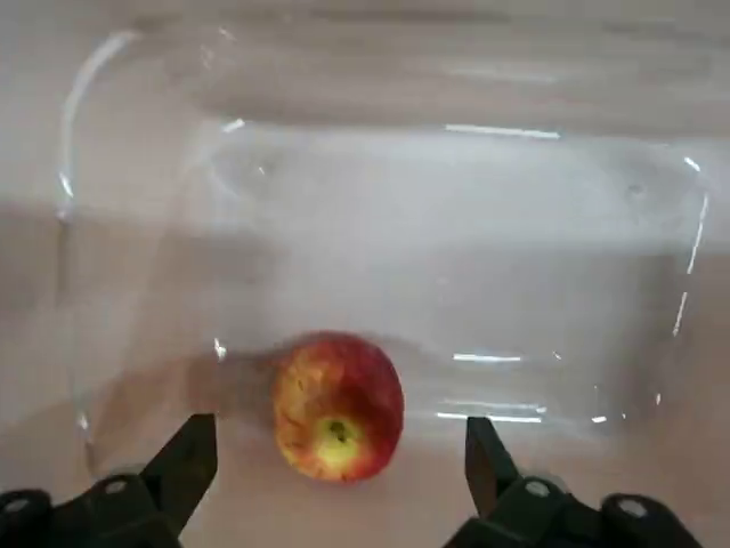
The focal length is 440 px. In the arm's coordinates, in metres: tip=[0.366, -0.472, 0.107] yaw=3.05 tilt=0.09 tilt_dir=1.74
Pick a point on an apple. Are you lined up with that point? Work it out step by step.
Apple: pixel (338, 393)
Spot straight below the gripper: (348, 359)
Gap right in the image ≈ -0.005 m
Gap up in the image ≈ -0.012 m
Image right, in the arm's axes = (cos(yaw), sin(yaw)) = (cos(3.05), sin(3.05)) = (-0.996, 0.091)
Image up, in the arm's axes = (-sin(yaw), cos(yaw)) = (-0.091, -0.996)
Move = gap right × image right + gap up × image up = -0.005 × (-0.996, 0.091) + (-0.012) × (-0.091, -0.996) = (0.006, 0.011) m
New position = tip + move = (0.366, -0.472) + (0.006, 0.011) = (0.372, -0.461) m
Distance to move = √(0.006² + 0.011²) = 0.013 m
Lined up (within 0.02 m)? 0.013 < 0.02, so yes
